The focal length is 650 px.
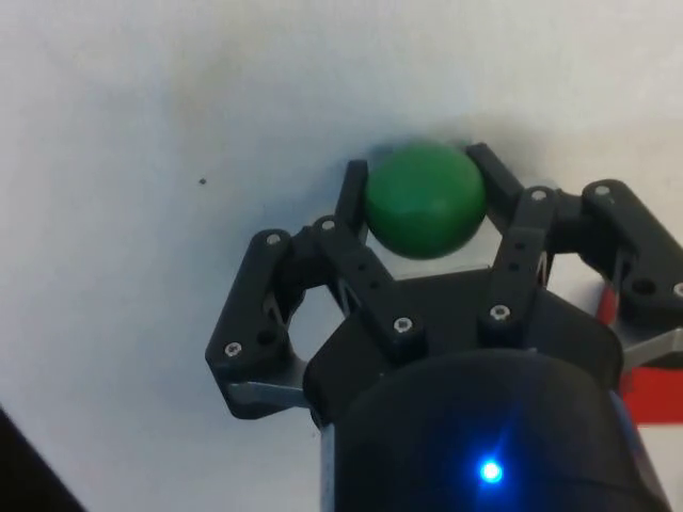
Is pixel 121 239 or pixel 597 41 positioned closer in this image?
pixel 597 41

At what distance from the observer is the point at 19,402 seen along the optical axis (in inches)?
14.83

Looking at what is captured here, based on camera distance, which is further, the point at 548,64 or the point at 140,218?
the point at 140,218

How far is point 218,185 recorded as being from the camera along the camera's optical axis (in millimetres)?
271

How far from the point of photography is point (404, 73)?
236mm

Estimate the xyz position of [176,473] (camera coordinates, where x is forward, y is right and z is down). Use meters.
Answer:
(0.422, -0.108, 0.133)

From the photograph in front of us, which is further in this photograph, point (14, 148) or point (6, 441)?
point (6, 441)

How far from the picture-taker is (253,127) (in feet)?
0.83

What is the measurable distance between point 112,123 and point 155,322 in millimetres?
113

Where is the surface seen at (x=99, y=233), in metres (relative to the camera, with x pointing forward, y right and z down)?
(0.290, -0.108, -0.015)

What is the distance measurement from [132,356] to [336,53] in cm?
20.1

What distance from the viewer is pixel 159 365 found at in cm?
35.1

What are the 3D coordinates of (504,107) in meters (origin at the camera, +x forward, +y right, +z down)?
(0.244, 0.060, -0.060)

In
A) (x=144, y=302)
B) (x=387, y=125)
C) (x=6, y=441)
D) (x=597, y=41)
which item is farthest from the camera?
(x=6, y=441)

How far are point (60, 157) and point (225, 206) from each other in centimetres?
6.8

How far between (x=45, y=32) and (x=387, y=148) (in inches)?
5.14

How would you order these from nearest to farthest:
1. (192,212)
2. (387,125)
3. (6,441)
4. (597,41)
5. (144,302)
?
(597,41), (387,125), (192,212), (144,302), (6,441)

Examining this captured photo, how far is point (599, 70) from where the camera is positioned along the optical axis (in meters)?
0.23

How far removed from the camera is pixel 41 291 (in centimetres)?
31.6

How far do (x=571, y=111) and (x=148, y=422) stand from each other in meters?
0.29

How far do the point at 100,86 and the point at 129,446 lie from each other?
24.2 cm

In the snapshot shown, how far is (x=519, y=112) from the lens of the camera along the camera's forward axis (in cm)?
24.5

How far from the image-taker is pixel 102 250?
0.30 m
